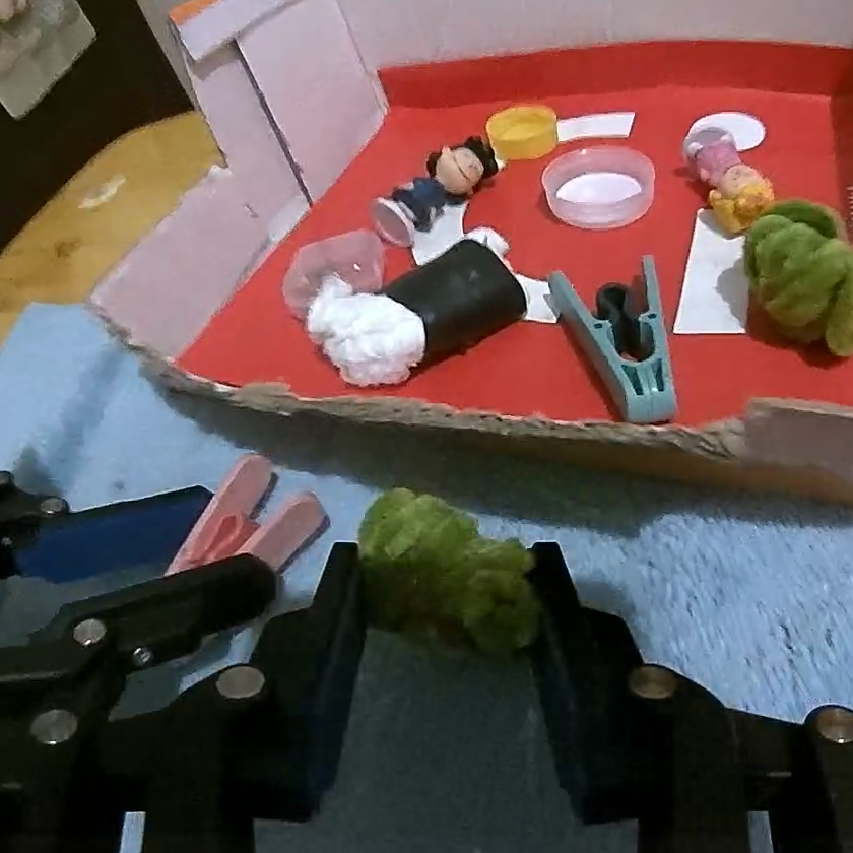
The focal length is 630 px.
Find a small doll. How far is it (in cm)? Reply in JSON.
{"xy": [459, 170], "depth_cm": 22.2}
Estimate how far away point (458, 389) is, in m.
0.168
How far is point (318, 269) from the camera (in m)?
0.204
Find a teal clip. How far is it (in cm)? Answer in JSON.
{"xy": [624, 339], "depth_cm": 15.2}
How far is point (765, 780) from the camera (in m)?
0.063
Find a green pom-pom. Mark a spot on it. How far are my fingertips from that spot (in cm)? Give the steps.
Where the fingertips would meet: pixel (444, 591), depth ≈ 12.9 cm
Green pom-pom: pixel (448, 587), depth ≈ 10.4 cm
Forward = object depth - fingertip depth = 10.4 - 12.9 = -2.5 cm
Right of the fingertips ≈ 0.1 cm
Down from the fingertips ≈ -0.8 cm
Total distance = sqrt(forward^2 + right^2 + down^2) = sqrt((-2.5)^2 + 0.1^2 + (-0.8)^2) = 2.6 cm
